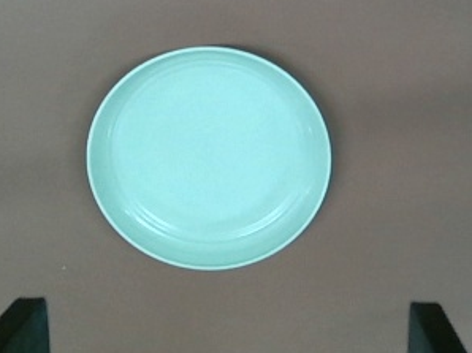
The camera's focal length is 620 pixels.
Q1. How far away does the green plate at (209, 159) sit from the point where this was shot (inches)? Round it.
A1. 21 inches

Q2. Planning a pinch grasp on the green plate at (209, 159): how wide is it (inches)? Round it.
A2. 8 inches

